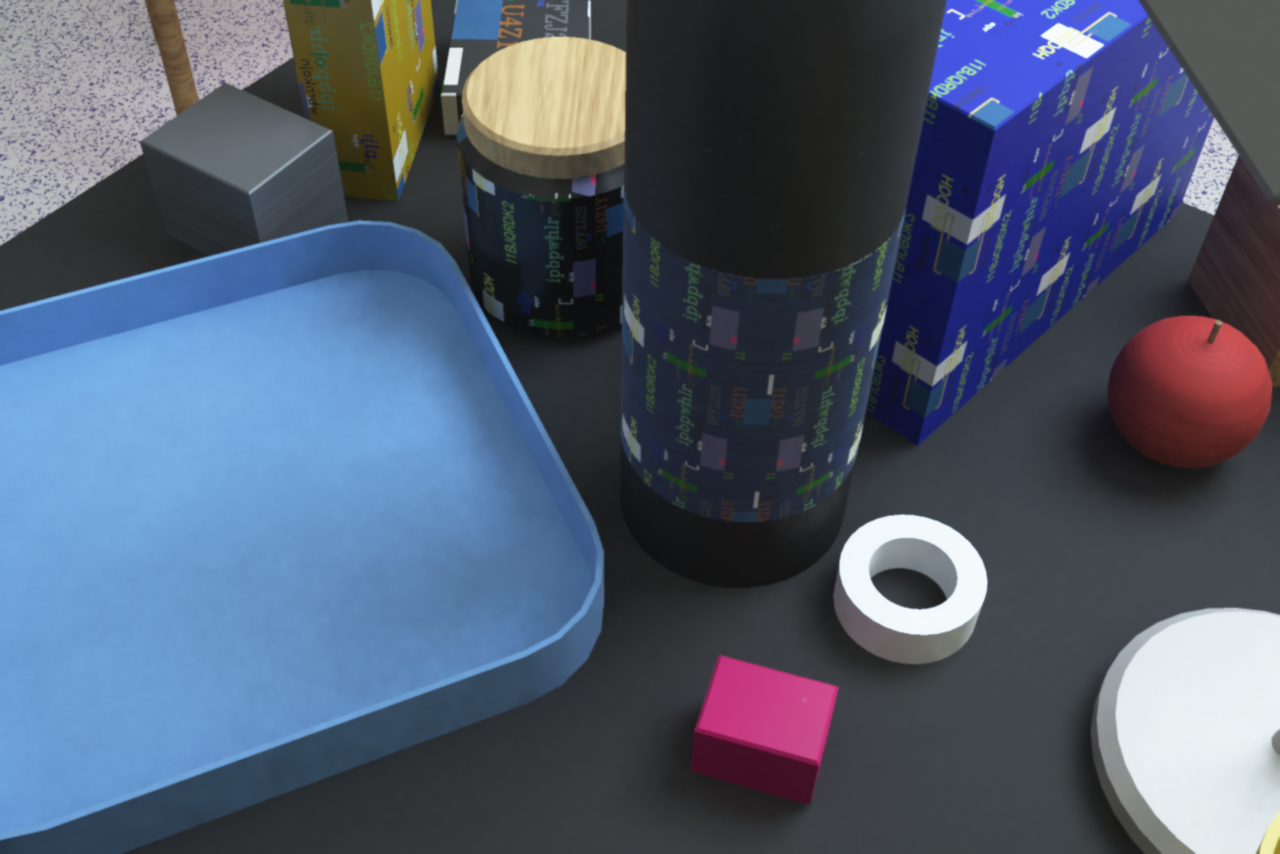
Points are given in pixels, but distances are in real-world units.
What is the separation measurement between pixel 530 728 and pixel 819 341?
0.17 m

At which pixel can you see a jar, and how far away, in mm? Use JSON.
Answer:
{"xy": [546, 184], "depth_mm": 560}

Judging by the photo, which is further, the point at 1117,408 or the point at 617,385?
the point at 617,385

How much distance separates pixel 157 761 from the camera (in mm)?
485

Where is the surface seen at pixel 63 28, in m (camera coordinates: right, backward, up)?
(-0.791, -1.995, 0.547)

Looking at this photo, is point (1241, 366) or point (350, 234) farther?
point (350, 234)

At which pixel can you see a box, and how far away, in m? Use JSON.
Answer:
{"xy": [1026, 189], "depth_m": 0.520}

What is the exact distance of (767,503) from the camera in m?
0.50

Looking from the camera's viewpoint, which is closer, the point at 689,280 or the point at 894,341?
the point at 689,280

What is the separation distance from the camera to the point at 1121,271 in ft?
2.16

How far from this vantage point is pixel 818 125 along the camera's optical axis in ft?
1.26

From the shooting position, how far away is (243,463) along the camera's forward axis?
22.49 inches

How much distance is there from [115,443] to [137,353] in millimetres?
50

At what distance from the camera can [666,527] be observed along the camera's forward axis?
0.53 metres

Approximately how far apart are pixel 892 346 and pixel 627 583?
0.14 metres

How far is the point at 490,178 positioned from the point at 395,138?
0.385 feet

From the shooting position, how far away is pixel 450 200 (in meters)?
0.68

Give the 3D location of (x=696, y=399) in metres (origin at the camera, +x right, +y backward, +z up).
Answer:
(0.018, -0.469, 0.009)

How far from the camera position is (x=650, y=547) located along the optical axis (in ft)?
1.78
